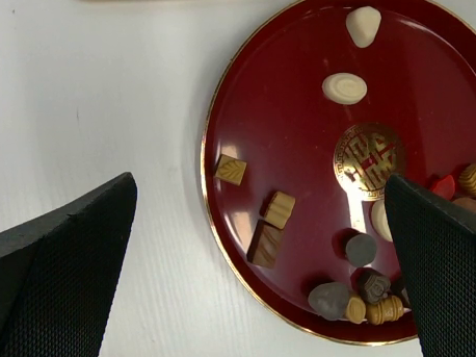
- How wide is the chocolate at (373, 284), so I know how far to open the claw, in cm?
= 2.5
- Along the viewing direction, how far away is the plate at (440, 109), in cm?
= 38.1
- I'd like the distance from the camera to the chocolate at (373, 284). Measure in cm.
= 34.1
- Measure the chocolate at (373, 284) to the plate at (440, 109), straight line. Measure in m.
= 0.170
